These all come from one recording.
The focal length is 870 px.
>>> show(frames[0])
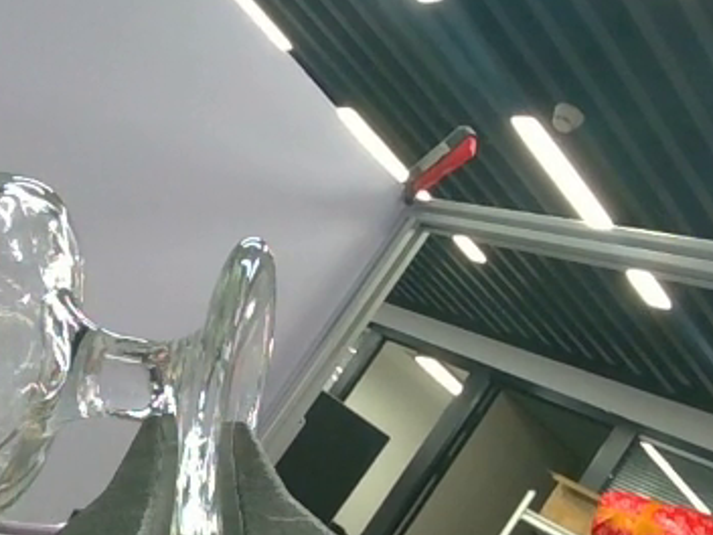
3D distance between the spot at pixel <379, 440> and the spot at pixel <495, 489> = 440.7 centimetres.
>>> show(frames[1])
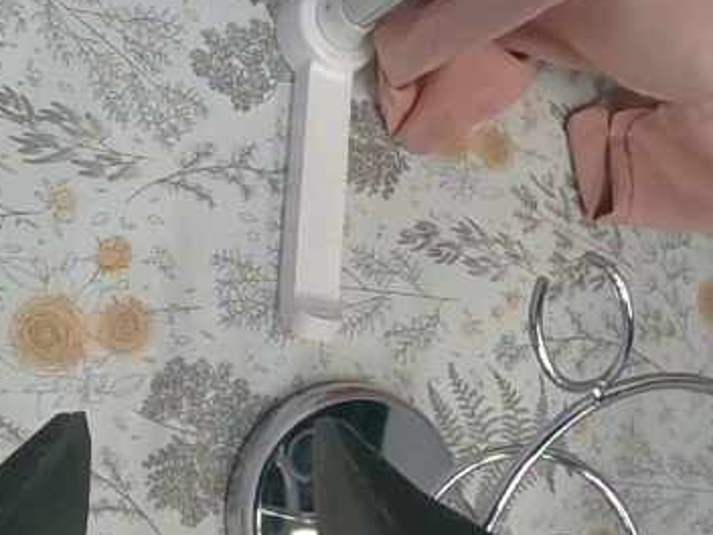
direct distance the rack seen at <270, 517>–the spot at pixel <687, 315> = 37.2 centimetres.
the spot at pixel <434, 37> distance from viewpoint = 47.7 centimetres.
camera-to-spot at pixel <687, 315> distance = 67.7 centimetres.
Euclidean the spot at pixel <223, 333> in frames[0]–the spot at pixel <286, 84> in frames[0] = 88.7 centimetres.
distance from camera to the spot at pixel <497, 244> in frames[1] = 59.4 centimetres.
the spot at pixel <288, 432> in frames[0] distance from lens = 105.6 centimetres.
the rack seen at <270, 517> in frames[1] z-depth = 45.7 centimetres.
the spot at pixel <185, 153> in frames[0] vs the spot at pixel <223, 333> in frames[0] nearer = The spot at pixel <223, 333> in frames[0].
